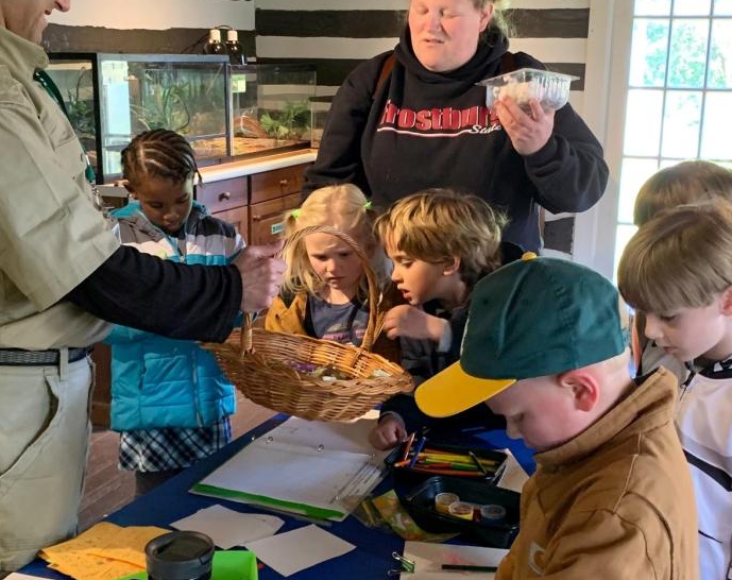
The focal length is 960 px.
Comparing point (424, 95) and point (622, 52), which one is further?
point (622, 52)

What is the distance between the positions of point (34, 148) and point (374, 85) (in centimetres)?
118

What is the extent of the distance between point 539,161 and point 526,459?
0.67 m

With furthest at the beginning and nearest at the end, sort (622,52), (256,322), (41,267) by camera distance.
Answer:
(622,52) > (256,322) > (41,267)

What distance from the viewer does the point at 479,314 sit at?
1.12 metres

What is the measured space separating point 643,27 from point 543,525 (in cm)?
483

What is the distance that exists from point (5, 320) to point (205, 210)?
3.89 feet

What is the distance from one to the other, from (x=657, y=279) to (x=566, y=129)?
66cm

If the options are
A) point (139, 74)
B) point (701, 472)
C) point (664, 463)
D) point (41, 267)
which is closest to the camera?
point (664, 463)

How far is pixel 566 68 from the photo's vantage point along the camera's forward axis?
563 centimetres

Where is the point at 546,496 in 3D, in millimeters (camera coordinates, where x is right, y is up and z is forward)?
(211, -244, 1148)

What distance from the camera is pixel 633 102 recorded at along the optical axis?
5536 millimetres

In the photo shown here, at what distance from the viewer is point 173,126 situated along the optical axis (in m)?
4.54

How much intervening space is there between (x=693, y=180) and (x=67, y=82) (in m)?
2.60

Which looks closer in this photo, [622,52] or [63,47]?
[63,47]

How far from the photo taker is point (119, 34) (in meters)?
4.69

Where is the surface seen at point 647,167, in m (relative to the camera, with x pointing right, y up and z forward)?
(1.60, 0.70, 5.58)

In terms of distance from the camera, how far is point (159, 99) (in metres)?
4.39

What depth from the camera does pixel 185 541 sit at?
1099 mm

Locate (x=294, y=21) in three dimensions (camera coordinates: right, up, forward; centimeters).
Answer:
(-46, 171, 608)

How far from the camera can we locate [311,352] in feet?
5.77

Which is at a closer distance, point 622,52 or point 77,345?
point 77,345

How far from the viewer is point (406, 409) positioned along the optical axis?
1949 mm
